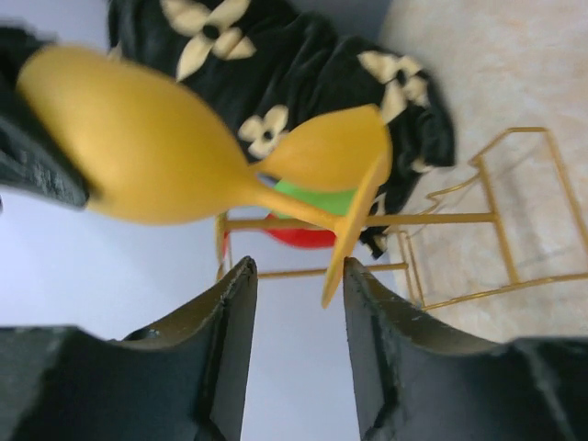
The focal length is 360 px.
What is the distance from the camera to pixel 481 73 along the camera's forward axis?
0.449 meters

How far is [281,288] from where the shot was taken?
2.396ft

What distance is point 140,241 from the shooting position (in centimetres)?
70.7

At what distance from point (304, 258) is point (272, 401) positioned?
0.279 m

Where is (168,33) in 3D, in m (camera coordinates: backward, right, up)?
(-0.565, -0.207, 0.298)

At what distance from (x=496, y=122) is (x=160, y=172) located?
0.418 m

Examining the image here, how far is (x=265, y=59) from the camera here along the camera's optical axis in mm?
573

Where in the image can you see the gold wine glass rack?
[441, 220]

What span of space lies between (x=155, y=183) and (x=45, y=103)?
59mm

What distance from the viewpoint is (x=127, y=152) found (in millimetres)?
153

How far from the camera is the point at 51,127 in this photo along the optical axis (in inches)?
6.10

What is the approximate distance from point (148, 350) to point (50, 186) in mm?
136

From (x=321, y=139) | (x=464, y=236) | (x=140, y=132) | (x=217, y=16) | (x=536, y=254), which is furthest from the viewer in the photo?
(x=217, y=16)

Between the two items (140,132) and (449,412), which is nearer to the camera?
(449,412)

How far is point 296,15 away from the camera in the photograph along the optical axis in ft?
1.930

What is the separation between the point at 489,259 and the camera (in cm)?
46.2

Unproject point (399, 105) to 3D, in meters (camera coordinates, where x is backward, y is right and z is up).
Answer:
(-0.553, 0.155, 0.179)

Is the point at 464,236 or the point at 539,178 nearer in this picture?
the point at 539,178
